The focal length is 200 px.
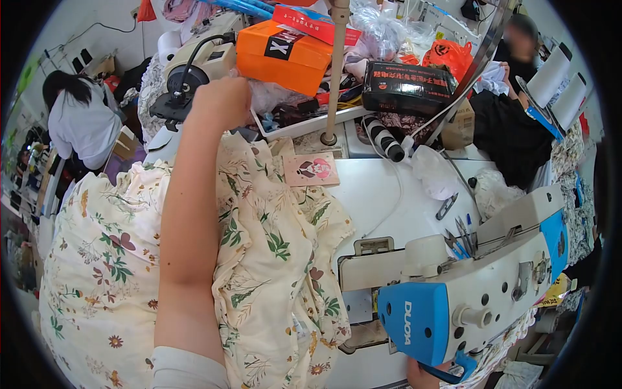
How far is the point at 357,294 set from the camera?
0.306 m

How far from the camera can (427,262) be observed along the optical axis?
192mm

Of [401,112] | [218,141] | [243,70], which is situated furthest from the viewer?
[243,70]

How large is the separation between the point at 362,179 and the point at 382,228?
108mm

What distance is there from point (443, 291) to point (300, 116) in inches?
16.69

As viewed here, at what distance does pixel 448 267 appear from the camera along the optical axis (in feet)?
0.594

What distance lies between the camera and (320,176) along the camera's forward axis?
392 mm

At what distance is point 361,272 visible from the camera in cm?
32.2

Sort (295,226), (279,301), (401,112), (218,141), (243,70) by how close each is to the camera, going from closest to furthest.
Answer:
(218,141)
(279,301)
(295,226)
(401,112)
(243,70)

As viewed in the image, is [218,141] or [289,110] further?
[289,110]

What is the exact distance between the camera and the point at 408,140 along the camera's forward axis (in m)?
0.380

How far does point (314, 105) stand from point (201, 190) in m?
0.333

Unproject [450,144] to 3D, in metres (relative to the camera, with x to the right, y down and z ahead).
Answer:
(0.404, -0.122, 0.434)

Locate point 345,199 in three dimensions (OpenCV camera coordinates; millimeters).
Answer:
(78, 23, 380)

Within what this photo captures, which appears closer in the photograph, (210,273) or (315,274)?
(210,273)

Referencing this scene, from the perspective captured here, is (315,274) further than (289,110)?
No

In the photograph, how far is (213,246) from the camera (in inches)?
10.30

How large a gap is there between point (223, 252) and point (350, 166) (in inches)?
11.52

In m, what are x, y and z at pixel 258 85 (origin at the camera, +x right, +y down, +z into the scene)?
(-0.101, -0.225, 0.389)

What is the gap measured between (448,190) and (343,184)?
0.232m

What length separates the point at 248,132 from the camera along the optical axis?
1.276 ft

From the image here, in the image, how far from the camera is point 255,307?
23.1 cm

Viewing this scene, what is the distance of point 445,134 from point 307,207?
409 mm
